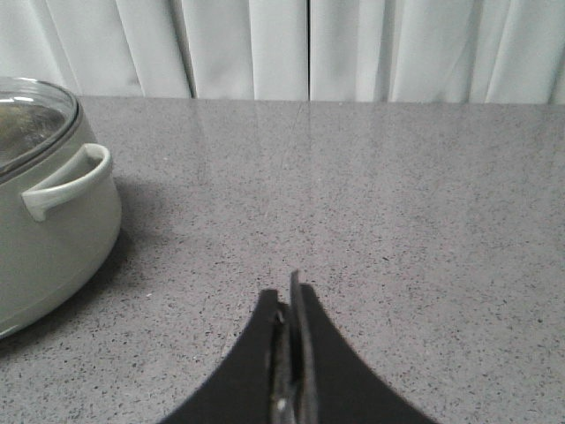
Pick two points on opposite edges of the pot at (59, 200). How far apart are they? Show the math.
Real size ~ 19.3 cm
Opposite edges: (60, 87), (60, 303)
Apparent size = 303 - 87 = 216 px
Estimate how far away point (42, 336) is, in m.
0.346
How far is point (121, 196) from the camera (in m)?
0.505
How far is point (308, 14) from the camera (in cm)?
62.5
